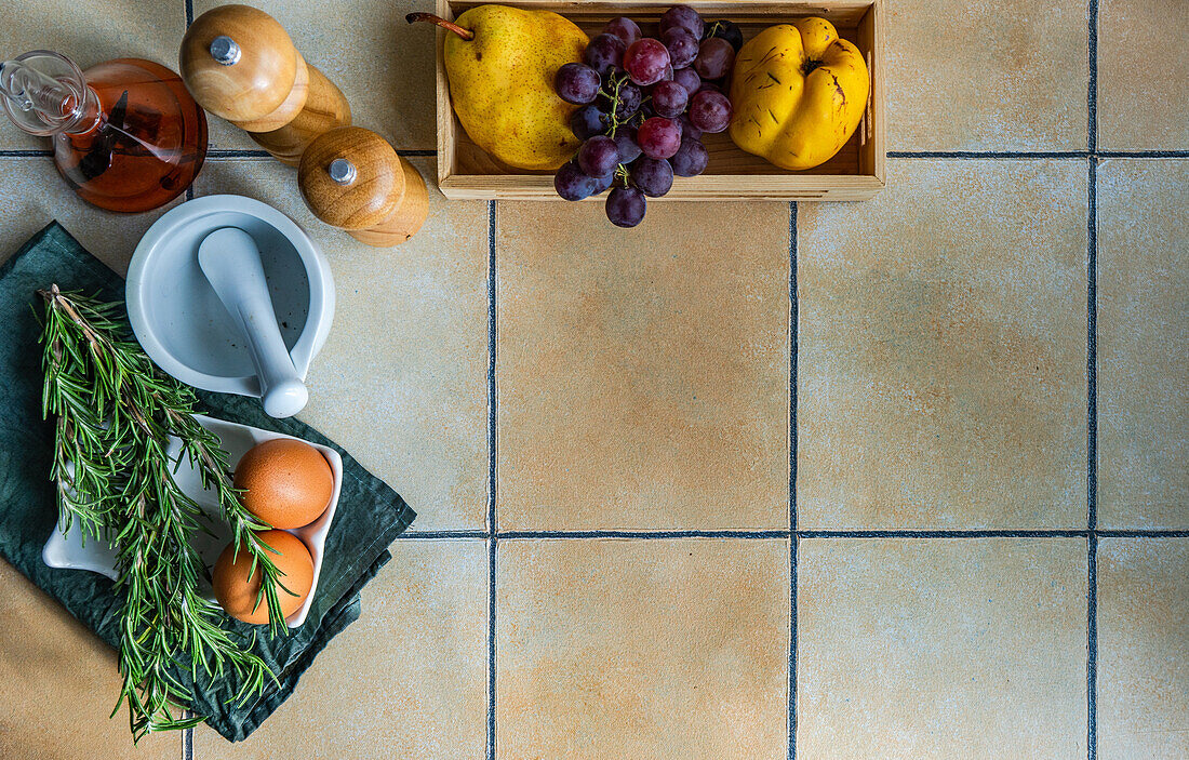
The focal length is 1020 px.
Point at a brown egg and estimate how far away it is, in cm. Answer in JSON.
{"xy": [285, 482], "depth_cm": 54.1}
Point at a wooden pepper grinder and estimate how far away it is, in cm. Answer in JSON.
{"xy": [363, 187], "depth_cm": 51.6}
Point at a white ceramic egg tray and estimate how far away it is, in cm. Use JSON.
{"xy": [209, 502], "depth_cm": 58.5}
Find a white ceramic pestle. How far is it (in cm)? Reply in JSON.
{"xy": [253, 316], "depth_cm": 52.8}
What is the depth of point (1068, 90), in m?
0.626
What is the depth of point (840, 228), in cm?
62.5
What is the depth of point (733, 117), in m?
0.543
